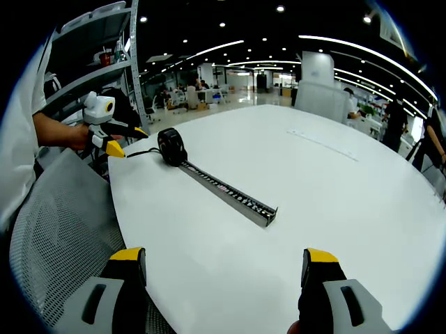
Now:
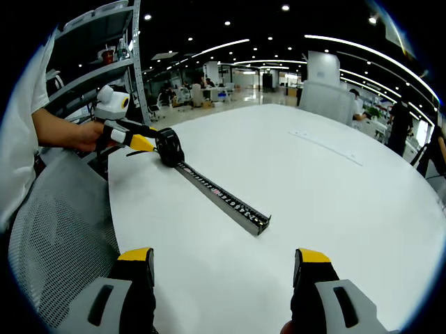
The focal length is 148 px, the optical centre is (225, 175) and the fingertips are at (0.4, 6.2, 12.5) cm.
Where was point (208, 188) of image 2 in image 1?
[214, 185]
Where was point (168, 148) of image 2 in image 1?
[172, 148]
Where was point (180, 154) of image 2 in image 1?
[183, 154]
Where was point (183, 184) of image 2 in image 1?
[188, 182]
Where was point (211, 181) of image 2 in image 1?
[216, 179]
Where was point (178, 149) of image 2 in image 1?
[181, 149]
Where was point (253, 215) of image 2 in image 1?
[260, 208]
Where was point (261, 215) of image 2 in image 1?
[267, 207]
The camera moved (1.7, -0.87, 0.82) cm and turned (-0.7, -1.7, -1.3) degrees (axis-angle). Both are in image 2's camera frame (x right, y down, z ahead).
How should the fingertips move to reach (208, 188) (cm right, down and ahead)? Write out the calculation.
Match in image 1: (214, 185)
Lens distortion: small
Without the rotation = (214, 185) rotated by (0.7, 1.7, 1.3) degrees = (218, 183)
Disparity in x = 218 − 208 = 10 px
Pixels from centre = 218 − 225 = -7 px
Depth = (focal length × move right − pixels from centre × move ahead) / disparity = (148 × 1.7 − (-7) × 0.82) / 10 = (251.6 − (-5.74)) / 10 = 257.34 / 10 = 25.7 cm
Right of the camera = (x − centre x) × depth / focal length = (208 − 225) × 25.7 / 148 = -3.0 cm
Down from the camera = (y − centre y) × depth / focal length = (188 − 175) × 25.7 / 148 = 2.3 cm
From the fingertips = (right, down, depth) − fingertips = (-3.0, 2.3, 25.7) − (0.4, 6.2, 12.5) = (-3.4, -3.9, 13.2) cm
Would closing now pinch that exact spot? no
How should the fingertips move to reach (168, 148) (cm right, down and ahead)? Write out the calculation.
Match in image 1: (172, 148)
Lens distortion: small
Without the rotation = (172, 148) rotated by (0.7, 1.7, 1.3) degrees = (177, 145)
Disparity in x = 177 − 168 = 9 px, too small to triangulate
Depth ≈ 32.0 cm
Right of the camera ≈ -13.0 cm
Down from the camera ≈ -6.3 cm
From the fingertips = (right, down, depth) − fingertips = (-13.0, -6.3, 32.0) − (0.4, 6.2, 12.5) = (-13.4, -12.5, 19.5) cm
Would closing now pinch that exact spot? no
